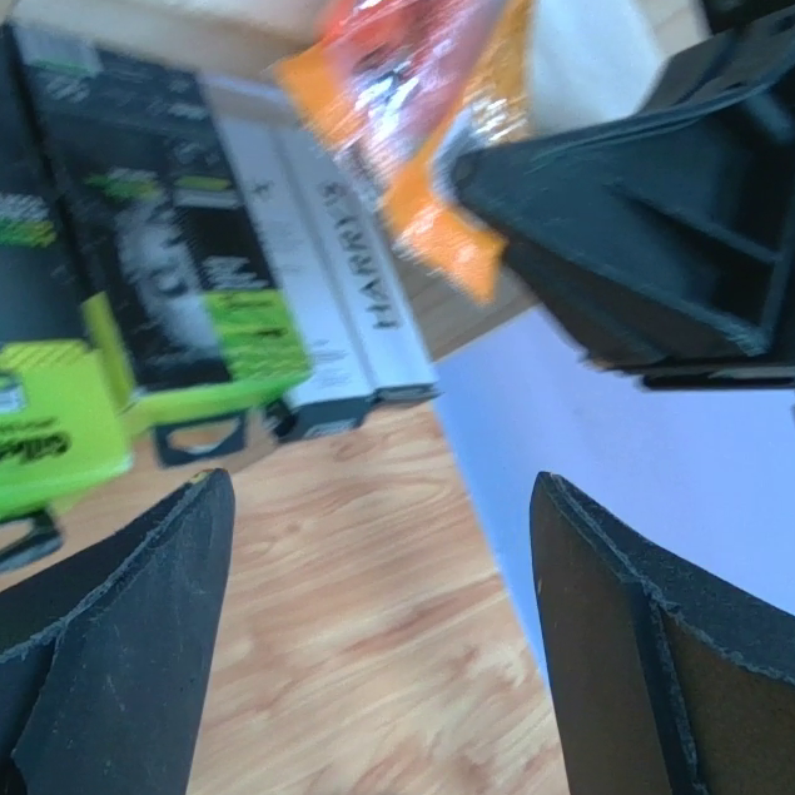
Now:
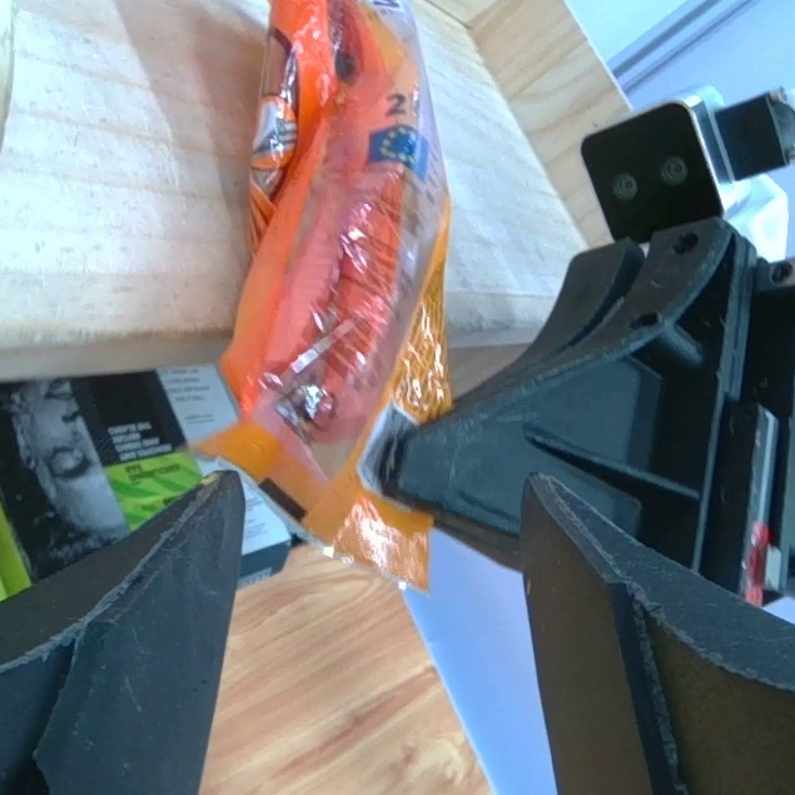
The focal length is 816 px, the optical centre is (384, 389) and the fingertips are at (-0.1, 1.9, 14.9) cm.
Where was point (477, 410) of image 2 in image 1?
[553, 144]
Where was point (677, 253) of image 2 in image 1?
[775, 33]
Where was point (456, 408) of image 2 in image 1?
[531, 142]
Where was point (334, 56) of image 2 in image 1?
out of view
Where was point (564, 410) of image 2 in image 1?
[643, 160]
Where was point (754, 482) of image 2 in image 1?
out of view
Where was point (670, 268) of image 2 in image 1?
[765, 46]
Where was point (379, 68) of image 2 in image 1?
out of view
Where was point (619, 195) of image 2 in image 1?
[718, 7]
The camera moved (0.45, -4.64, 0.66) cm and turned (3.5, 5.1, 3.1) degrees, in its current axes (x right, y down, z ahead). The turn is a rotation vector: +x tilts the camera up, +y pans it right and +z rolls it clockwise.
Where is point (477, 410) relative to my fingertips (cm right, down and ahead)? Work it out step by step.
Match in image 1: (553, 144)
Lens distortion: small
Corrected for the turn = (553, 144) rotated by (-3.5, -5.1, -3.1) degrees = (465, 194)
Disparity in y = 194 - 410 = -216 px
Pixels from centre = 194 - 389 = -195 px
Depth = (focal length × move down - pixels from centre × move ahead) / disparity = (816 × (-4.64) - (-195) × 0.66) / (-216) = (-3786.24 - (-128.7)) / (-216) = -3657.54 / (-216) = 16.9 cm
Right of the camera = (x - centre x) × depth / focal length = (477 - 384) × 16.9 / 816 = 1.9 cm
Down from the camera = (y - centre y) × depth / focal length = (410 - 389) × 16.9 / 816 = 0.4 cm
Offset = (right, down, depth) - fingertips = (1.9, 0.4, 16.9) - (-0.1, 1.9, 14.9) = (2.0, -1.5, 2.0) cm
Between the fingers? no
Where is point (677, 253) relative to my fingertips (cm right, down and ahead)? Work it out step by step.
Match in image 1: (775, 33)
Lens distortion: small
Corrected for the turn = (775, 33) rotated by (-3.5, -5.1, -3.1) degrees = (664, 85)
Disparity in y = 85 - 253 = -168 px
Pixels from centre = 85 - 389 = -304 px
Depth = (focal length × move down - pixels from centre × move ahead) / disparity = (816 × (-4.64) - (-304) × 0.66) / (-168) = (-3786.24 - (-200.64)) / (-168) = -3585.6 / (-168) = 21.3 cm
Right of the camera = (x - centre x) × depth / focal length = (677 - 384) × 21.3 / 816 = 7.6 cm
Down from the camera = (y - centre y) × depth / focal length = (253 - 389) × 21.3 / 816 = -3.6 cm
Offset = (right, down, depth) - fingertips = (7.6, -3.6, 21.3) - (-0.1, 1.9, 14.9) = (7.7, -5.5, 6.4) cm
Between the fingers? no
